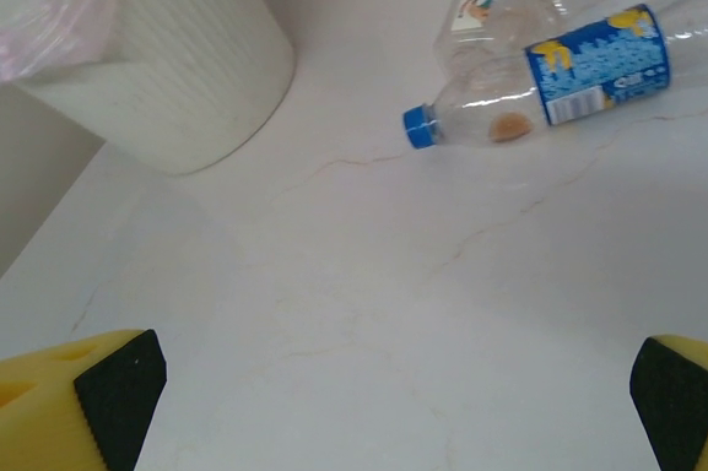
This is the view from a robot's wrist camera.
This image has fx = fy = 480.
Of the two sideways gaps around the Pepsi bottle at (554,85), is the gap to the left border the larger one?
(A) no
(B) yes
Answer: B
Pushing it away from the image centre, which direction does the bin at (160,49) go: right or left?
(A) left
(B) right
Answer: A
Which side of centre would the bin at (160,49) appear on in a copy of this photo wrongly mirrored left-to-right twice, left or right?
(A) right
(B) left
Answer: B
